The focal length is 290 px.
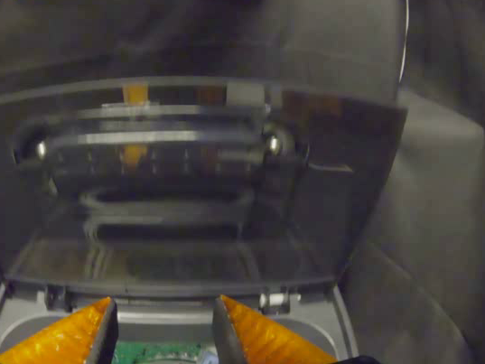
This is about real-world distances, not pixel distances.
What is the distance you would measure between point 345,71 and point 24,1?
624 millimetres

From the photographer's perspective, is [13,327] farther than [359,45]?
No

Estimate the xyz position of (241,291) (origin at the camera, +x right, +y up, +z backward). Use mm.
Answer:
(3, -114, -251)

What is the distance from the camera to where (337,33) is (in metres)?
0.476

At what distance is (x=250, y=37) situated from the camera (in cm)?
50.1

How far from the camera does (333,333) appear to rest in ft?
0.746

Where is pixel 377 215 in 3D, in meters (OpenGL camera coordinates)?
(0.305, -0.080, -0.594)

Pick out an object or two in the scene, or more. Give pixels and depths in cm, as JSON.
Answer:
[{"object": "small grey top-loading washing machine", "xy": [20, 325], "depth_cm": 18.4}]

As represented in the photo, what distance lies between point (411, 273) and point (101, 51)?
79.7 cm

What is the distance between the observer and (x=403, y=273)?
0.531 m

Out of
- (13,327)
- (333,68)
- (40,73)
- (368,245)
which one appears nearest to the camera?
(13,327)

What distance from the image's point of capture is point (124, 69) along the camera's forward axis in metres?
0.473

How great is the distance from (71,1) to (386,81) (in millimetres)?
617

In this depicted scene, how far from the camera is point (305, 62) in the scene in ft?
1.727

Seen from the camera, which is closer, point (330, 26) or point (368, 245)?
point (330, 26)

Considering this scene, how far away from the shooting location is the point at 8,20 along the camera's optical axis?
0.314 meters

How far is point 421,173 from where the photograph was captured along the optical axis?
487mm

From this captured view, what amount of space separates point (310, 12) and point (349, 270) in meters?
0.666
